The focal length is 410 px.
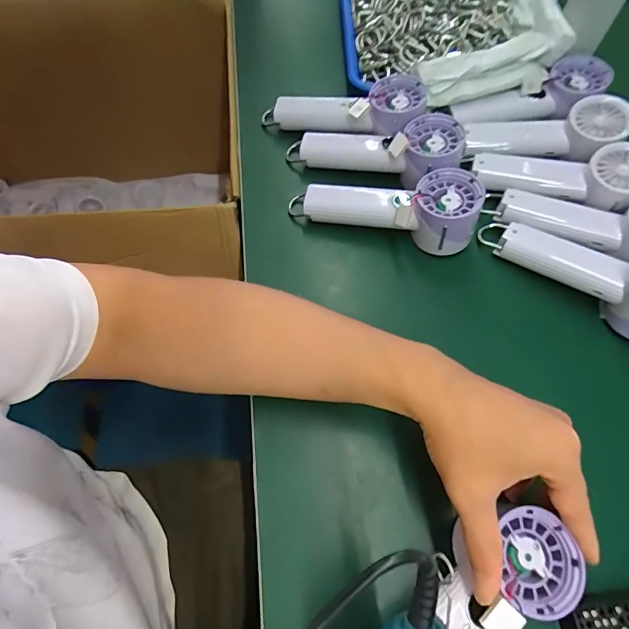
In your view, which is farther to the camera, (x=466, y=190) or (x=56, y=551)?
(x=466, y=190)

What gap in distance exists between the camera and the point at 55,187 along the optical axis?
0.97m

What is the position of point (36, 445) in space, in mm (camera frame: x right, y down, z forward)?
(-200, 95, 296)

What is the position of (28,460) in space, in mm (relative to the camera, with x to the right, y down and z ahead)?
(-201, 103, 289)

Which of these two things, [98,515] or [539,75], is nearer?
[98,515]

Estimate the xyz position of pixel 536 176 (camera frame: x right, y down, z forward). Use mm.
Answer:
(241, -150, 447)

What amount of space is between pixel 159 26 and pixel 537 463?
0.84m

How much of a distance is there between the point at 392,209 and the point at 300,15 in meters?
0.74

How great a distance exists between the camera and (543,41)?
0.47 m

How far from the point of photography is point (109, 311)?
29.8cm

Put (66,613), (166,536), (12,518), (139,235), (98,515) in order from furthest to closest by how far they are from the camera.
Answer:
(139,235) → (166,536) → (98,515) → (66,613) → (12,518)

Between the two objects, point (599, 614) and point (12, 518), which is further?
point (599, 614)

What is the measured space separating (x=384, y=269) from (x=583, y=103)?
0.28 meters

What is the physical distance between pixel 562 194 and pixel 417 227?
17.1cm

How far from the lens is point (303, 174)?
0.49 metres

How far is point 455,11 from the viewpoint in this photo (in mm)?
553

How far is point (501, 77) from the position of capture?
47.8cm

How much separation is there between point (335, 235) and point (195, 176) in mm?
704

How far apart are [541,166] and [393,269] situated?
0.20m

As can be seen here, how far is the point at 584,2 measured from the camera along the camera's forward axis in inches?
17.63

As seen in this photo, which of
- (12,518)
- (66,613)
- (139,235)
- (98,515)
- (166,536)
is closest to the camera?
(12,518)

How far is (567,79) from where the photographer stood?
1.576ft

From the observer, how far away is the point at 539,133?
18.32 inches
